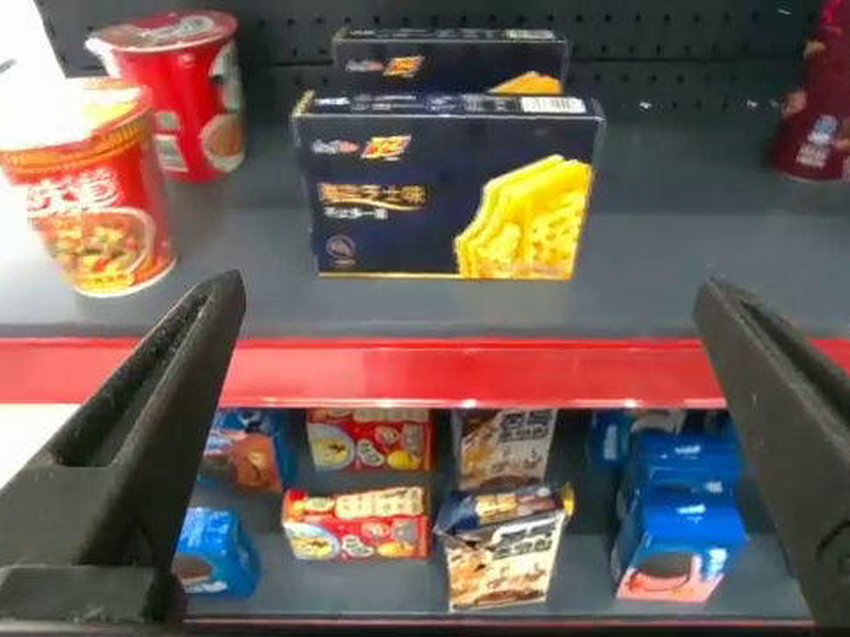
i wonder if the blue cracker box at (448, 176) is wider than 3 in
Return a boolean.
True

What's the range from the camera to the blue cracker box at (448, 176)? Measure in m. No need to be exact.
0.30 m

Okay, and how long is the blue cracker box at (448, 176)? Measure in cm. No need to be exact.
15 cm

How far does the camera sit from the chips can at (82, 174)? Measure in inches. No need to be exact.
11 in

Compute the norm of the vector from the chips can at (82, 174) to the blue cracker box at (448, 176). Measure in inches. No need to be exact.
7 in

